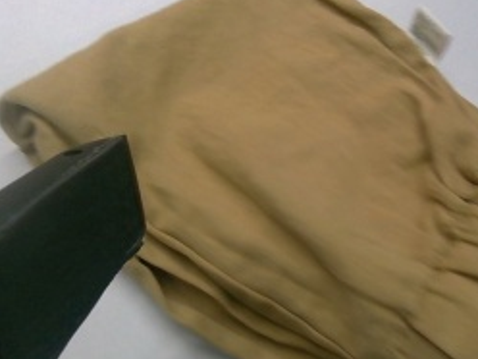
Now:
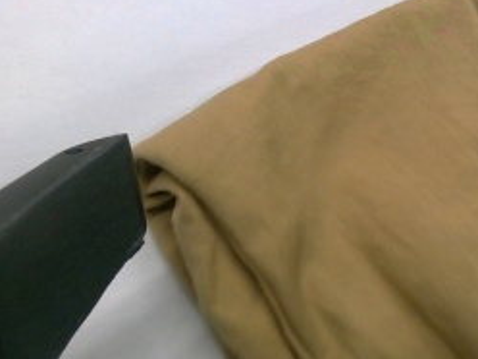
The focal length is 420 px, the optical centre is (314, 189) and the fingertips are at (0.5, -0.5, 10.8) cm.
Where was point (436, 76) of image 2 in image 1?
[260, 28]
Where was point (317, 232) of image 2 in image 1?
[155, 143]
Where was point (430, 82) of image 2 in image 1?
[255, 33]
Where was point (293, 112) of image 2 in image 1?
[134, 64]
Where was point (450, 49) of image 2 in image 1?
[271, 7]
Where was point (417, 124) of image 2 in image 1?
[243, 64]
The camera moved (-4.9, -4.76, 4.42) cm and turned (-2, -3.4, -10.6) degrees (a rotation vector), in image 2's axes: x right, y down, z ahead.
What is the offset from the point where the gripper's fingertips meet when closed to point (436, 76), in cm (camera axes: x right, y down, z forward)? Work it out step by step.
Match in image 1: (260, 28)
Lens distortion: small
Corrected for the turn = (260, 28) rotated by (2, 3.4, 10.6) degrees = (317, 7)
Disparity in x = 317 - 436 = -119 px
Pixels from centre = 317 - 314 = 3 px
Depth = (focal length * move right - pixels from centre * move ahead) / disparity = (420 * (-4.9) - 3 * 4.42) / (-119) = (-2058 - 13.26) / (-119) = -2071.26 / (-119) = 17.4 cm
Right of the camera = (x - centre x) * depth / focal length = (436 - 314) * 17.4 / 420 = 5.1 cm
Down from the camera = (y - centre y) * depth / focal length = (76 - 189) * 17.4 / 420 = -4.7 cm
From the fingertips = (right, down, depth) - fingertips = (5.1, -4.7, 17.4) - (0.5, -0.5, 10.8) = (4.6, -4.2, 6.6) cm
If I closed now, would that point be between the fingertips? no
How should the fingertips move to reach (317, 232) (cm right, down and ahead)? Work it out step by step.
Match in image 1: (155, 143)
Lens distortion: small
Corrected for the turn = (155, 143) rotated by (2, 3.4, 10.6) degrees = (194, 103)
Disparity in y = 103 - 232 = -129 px
Pixels from centre = 103 - 189 = -86 px
Depth = (focal length * move down - pixels from centre * move ahead) / disparity = (420 * (-4.76) - (-86) * 4.42) / (-129) = (-1999.2 - (-380.12)) / (-129) = -1619.08 / (-129) = 12.6 cm
Right of the camera = (x - centre x) * depth / focal length = (317 - 314) * 12.6 / 420 = 0.1 cm
Down from the camera = (y - centre y) * depth / focal length = (232 - 189) * 12.6 / 420 = 1.3 cm
From the fingertips = (right, down, depth) - fingertips = (0.1, 1.3, 12.6) - (0.5, -0.5, 10.8) = (-0.4, 1.8, 1.8) cm
If I closed now, would that point be between the fingertips? no
